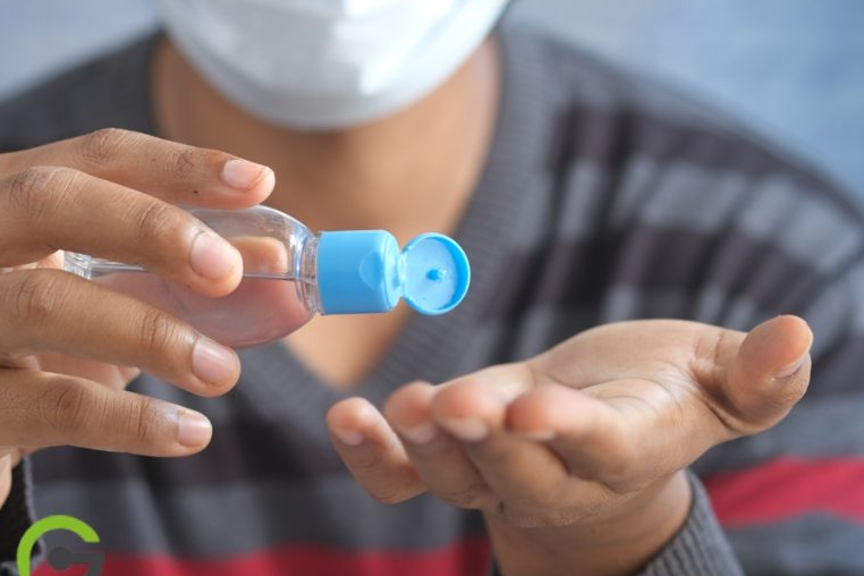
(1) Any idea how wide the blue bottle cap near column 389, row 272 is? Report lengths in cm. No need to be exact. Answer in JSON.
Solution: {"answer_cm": 2}
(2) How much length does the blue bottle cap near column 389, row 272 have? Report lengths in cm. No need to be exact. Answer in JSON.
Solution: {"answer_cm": 4}
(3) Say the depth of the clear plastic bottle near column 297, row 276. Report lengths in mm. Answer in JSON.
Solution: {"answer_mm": 445}
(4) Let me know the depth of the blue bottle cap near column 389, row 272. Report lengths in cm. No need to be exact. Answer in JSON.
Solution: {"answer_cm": 43}
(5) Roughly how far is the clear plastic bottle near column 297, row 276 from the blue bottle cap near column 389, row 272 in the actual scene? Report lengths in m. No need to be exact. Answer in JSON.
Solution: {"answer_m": 0.03}
